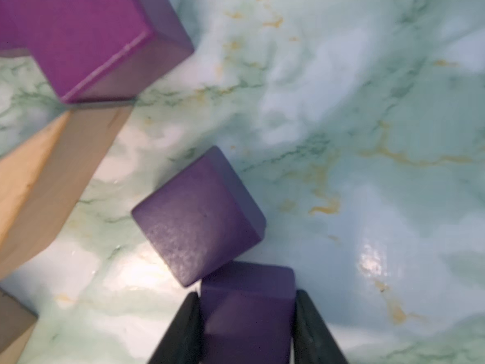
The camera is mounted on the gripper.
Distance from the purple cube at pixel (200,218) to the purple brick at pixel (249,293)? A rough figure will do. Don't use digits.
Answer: One inch.
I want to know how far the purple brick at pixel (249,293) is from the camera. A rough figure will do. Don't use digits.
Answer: Three inches.
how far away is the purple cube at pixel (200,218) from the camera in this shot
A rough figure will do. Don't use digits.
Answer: Three inches.
